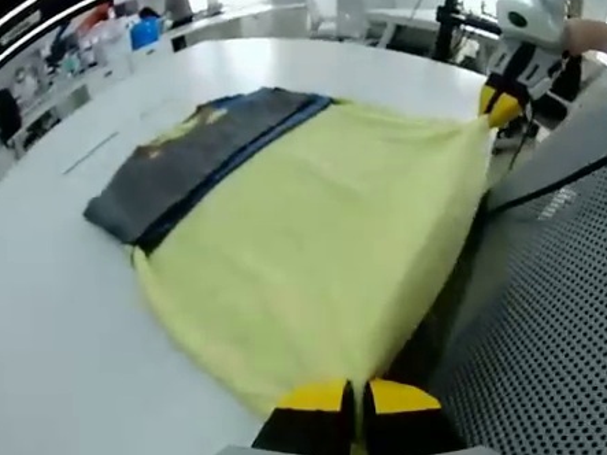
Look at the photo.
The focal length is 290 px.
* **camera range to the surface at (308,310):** 16.8 cm
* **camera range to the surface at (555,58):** 18.8 cm
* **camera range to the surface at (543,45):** 18.6 cm
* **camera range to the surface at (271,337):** 15.7 cm
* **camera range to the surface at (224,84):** 50.6 cm
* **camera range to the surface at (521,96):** 22.5 cm
